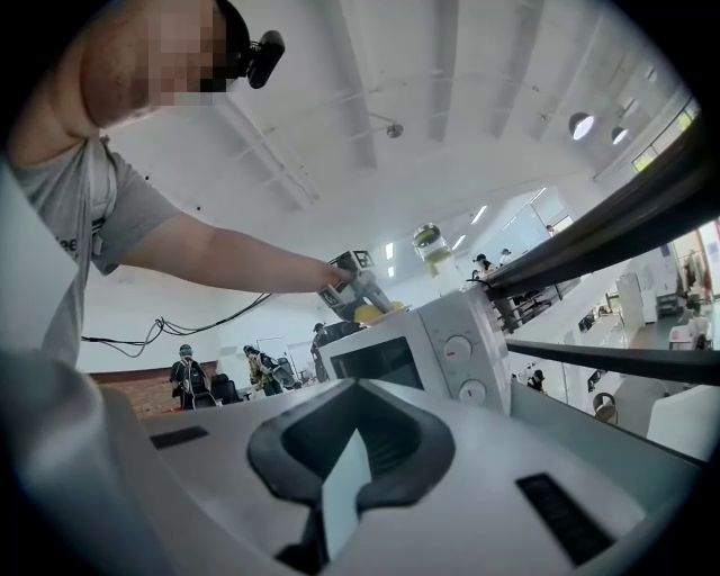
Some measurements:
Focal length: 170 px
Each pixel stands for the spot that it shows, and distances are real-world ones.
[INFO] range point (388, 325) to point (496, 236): 6.70 meters
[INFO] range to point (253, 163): 1.69 meters
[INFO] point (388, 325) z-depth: 0.31 meters
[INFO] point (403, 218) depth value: 2.43 meters
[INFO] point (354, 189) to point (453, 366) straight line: 3.03 meters
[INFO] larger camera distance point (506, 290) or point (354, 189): point (354, 189)
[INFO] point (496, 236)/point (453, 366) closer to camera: point (453, 366)
